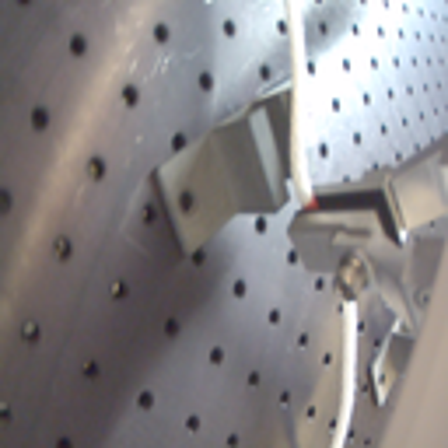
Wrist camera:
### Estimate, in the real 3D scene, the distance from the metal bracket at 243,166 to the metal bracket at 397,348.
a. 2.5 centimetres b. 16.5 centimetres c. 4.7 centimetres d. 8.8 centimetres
b. 16.5 centimetres

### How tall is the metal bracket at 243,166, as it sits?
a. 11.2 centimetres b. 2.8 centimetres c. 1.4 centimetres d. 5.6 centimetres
b. 2.8 centimetres

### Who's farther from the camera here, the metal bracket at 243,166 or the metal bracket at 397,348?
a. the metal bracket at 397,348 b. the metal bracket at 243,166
a. the metal bracket at 397,348

